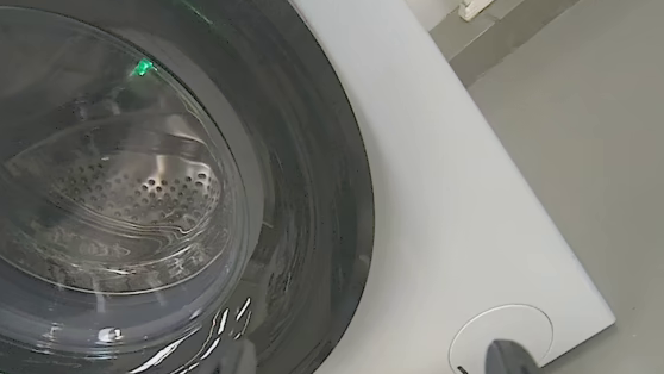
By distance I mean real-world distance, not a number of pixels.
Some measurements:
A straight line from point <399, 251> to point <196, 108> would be 19.8 centimetres long.
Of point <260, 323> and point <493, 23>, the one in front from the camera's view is point <260, 323>.
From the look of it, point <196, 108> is 43.2 centimetres from the camera.
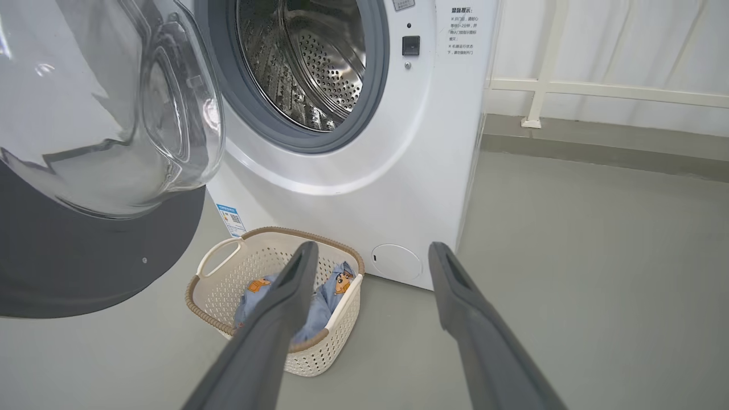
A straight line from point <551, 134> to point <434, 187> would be 85.9 centimetres long.
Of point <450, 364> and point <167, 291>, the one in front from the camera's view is point <450, 364>.
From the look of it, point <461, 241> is 68.6 centimetres from the camera.
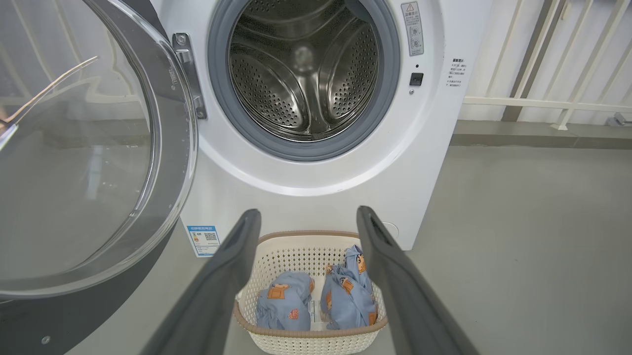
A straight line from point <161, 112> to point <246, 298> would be 34.2 centimetres long.
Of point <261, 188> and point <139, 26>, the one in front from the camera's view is point <139, 26>.
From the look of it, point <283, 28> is 61.6 centimetres from the camera.
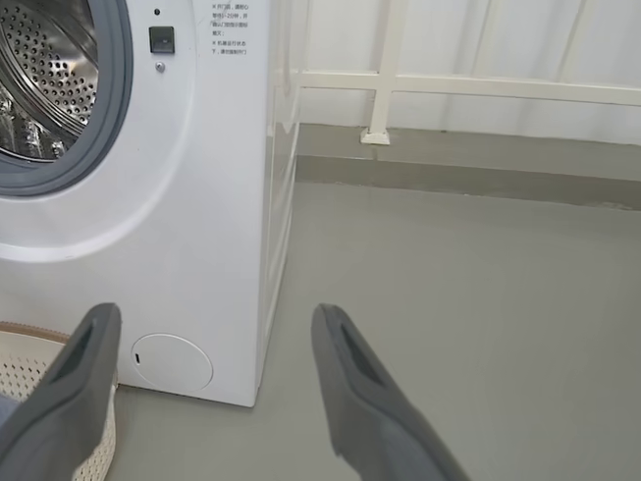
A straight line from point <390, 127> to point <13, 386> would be 111.4 centimetres long.
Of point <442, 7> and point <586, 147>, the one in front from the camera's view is point <442, 7>.
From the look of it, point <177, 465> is 54.1 centimetres from the camera.
